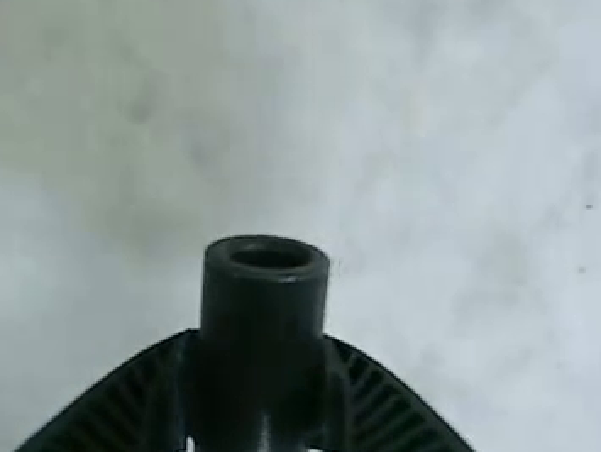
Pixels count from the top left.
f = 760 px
Q: Could you tell me how far apart the black sleeve at x=264, y=285 and the spot at pixel x=198, y=341 really are in mm? Roughly is fine. Format: JSON
A: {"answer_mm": 18}
Q: If you measured straight from the spot at pixel x=151, y=417 to the spot at pixel x=4, y=49 with a ruler, what would you get in mm? Roughly is fine. Format: JSON
A: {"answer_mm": 73}
Q: depth of the black sleeve at x=264, y=285
Give it in mm. Roughly is fine. Format: JSON
A: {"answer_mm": 110}
Q: does the spot at pixel x=420, y=107 sit closer to the lens than the spot at pixel x=198, y=341 does
Format: JSON
A: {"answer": false}
Q: Determine whether the spot at pixel x=4, y=49 or the spot at pixel x=151, y=417 is closer to the camera. Format: JSON
A: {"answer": "spot at pixel x=151, y=417"}
